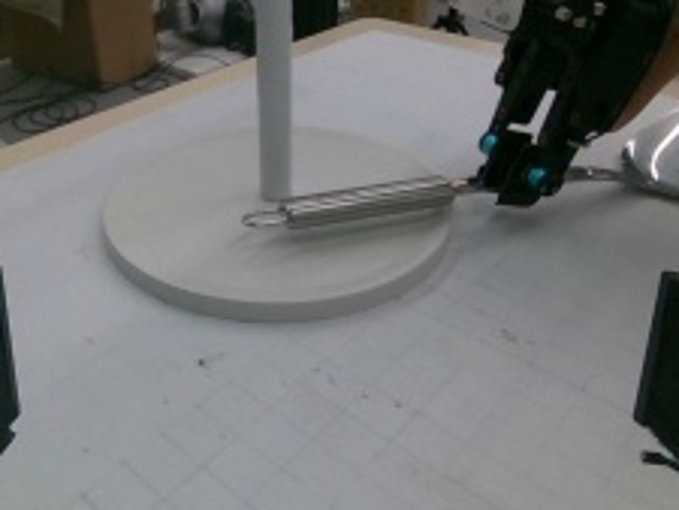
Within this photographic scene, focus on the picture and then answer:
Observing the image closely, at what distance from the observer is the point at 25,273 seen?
0.344 meters

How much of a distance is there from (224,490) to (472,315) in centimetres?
15.5

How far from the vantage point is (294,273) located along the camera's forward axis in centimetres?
33.8

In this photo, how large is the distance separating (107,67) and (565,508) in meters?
2.233

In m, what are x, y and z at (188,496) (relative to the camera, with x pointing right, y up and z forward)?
(-0.057, -0.090, 0.239)

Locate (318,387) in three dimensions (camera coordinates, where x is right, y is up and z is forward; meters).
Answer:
(-0.010, -0.058, 0.289)

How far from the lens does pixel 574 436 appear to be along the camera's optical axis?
0.909 feet

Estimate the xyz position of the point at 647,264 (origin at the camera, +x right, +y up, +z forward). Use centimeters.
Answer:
(16.8, -0.5, 38.4)

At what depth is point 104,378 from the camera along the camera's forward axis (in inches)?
11.18

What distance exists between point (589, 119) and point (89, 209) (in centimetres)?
29.4

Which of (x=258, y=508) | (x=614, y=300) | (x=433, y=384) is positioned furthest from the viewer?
(x=614, y=300)

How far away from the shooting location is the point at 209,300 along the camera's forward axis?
31.9cm

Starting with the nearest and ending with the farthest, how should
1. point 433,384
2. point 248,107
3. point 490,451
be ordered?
point 490,451
point 433,384
point 248,107

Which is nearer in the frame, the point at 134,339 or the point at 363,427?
the point at 363,427

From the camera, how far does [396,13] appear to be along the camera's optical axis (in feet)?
8.888

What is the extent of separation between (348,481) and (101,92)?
2.209 meters

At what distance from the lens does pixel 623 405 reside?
29.2 centimetres

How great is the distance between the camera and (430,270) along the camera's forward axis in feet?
1.182

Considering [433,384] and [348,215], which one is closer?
[433,384]

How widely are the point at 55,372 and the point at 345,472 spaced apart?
13.8 cm

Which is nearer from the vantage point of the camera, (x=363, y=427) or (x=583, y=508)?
(x=583, y=508)

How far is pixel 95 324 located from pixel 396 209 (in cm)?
17.8

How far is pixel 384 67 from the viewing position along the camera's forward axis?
0.635 meters
